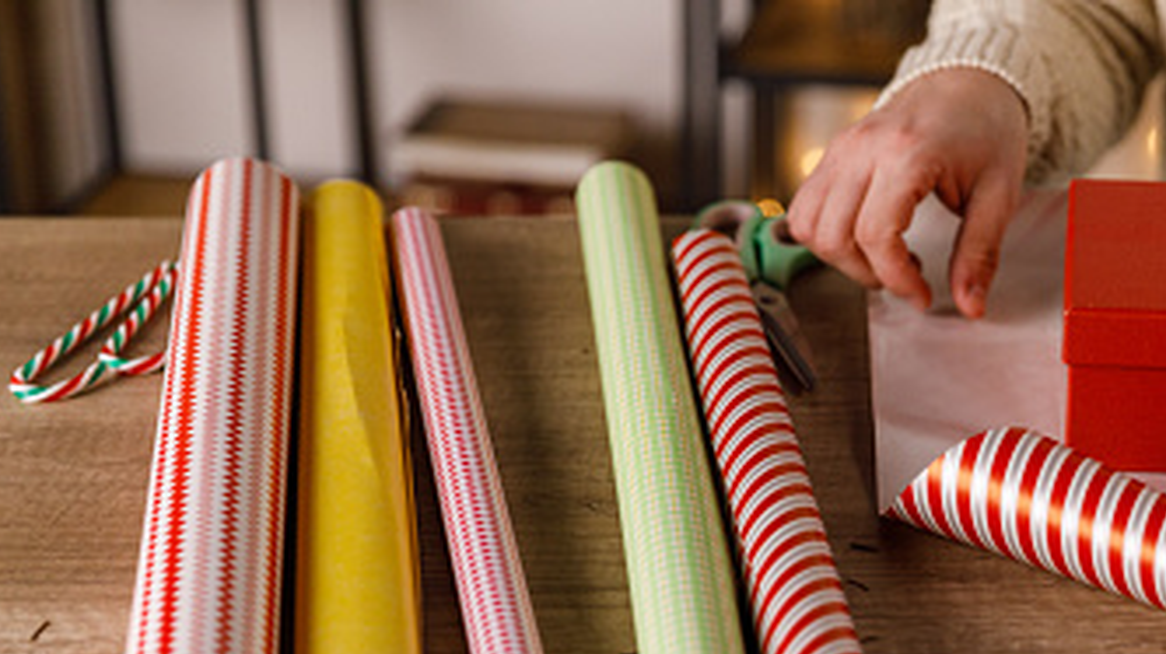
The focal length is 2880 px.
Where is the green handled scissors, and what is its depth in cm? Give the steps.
Location: (768, 278)
Edge pixels: (737, 201), (810, 389)
Size in the image = √((810 − 737)² + (389 − 201)²) = 202 px
Actual size ≈ 11.2 cm
Distance from the camera = focal length × actual size ÷ size in the image = 2880 × 11.2 ÷ 202 = 159.7 cm
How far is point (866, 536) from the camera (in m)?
1.347
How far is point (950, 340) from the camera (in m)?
1.526
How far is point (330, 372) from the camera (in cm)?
137.7
